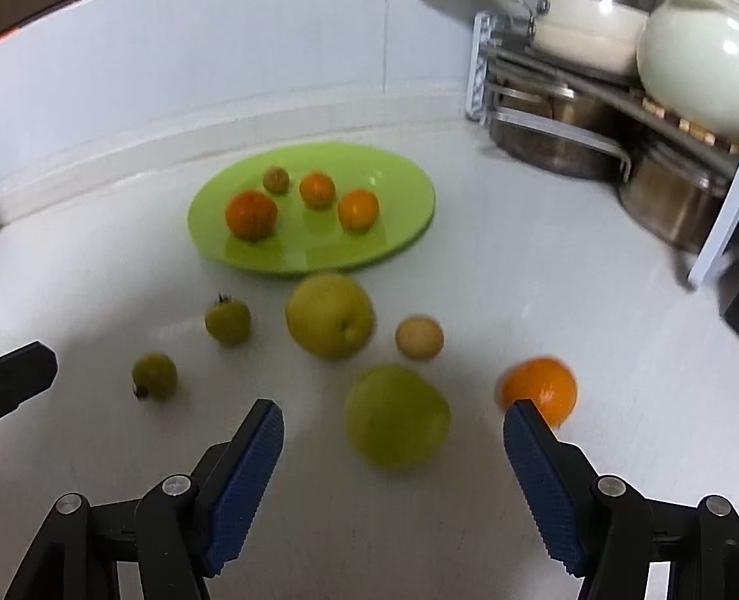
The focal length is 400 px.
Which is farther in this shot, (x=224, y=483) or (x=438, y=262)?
(x=438, y=262)

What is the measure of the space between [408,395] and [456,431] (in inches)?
2.15

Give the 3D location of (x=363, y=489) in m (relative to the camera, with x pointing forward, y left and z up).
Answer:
(0.183, 0.004, -0.094)

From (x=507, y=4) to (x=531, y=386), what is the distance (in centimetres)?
55.0

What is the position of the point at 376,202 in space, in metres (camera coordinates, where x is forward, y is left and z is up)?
(0.315, -0.005, 0.078)

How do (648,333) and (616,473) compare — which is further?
(648,333)

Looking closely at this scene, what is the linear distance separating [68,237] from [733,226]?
0.64 metres

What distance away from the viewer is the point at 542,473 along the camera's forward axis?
0.261ft

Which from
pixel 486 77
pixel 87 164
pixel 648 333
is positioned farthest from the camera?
pixel 486 77

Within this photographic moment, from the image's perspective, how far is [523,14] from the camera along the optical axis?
45.7 centimetres

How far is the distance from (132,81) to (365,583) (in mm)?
538

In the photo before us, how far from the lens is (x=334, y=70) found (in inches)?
18.14

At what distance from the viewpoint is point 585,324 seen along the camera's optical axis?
258 millimetres

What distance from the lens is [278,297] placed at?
0.925 feet

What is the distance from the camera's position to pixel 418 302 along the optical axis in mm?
277

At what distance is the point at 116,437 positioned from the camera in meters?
0.20

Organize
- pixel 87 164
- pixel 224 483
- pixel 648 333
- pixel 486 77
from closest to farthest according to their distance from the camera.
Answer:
pixel 224 483
pixel 648 333
pixel 87 164
pixel 486 77

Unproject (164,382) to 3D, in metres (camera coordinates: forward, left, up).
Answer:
(0.208, 0.120, -0.048)

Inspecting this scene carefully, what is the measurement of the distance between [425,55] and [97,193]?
477 mm

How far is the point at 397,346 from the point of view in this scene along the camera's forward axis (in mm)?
249

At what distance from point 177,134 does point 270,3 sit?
19.9 centimetres

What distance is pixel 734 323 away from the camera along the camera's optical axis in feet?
0.79

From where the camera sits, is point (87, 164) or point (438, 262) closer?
point (438, 262)
